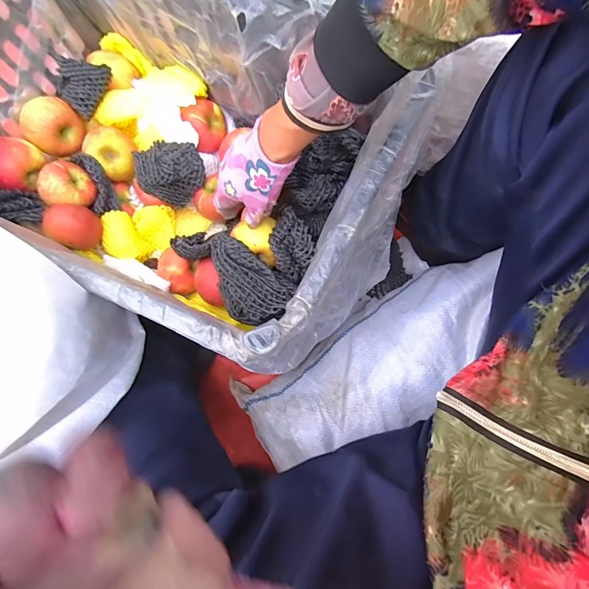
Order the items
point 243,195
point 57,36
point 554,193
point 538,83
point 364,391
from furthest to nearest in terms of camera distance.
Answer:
point 57,36 > point 364,391 > point 243,195 > point 554,193 > point 538,83

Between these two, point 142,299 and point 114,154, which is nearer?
point 142,299

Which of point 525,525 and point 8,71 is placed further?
point 8,71

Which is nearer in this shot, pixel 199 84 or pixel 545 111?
pixel 545 111

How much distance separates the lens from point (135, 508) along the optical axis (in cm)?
12.1

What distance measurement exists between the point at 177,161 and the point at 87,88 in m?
0.154

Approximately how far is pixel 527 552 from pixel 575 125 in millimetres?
226

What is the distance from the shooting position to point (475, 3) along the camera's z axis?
0.641ft

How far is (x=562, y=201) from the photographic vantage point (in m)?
0.244

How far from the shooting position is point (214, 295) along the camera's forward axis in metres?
0.487

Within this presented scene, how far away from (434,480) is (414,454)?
0.150 m

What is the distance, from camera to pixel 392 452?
352mm

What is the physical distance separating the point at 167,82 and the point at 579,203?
0.513 meters

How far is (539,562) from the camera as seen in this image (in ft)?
0.543

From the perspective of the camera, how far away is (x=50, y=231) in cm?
46.9

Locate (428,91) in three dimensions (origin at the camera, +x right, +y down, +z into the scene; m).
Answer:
(0.119, -0.179, 0.323)

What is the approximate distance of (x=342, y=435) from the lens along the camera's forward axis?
0.431 metres

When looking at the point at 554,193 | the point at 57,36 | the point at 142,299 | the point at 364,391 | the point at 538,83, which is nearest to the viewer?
the point at 538,83

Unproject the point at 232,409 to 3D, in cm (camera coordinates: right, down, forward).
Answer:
(-9.9, 18.3, 58.1)

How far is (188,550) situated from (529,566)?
151 mm

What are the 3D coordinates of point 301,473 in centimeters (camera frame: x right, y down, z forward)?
(0.7, 16.1, 32.8)

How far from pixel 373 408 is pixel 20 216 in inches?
19.91

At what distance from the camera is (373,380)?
0.427 m
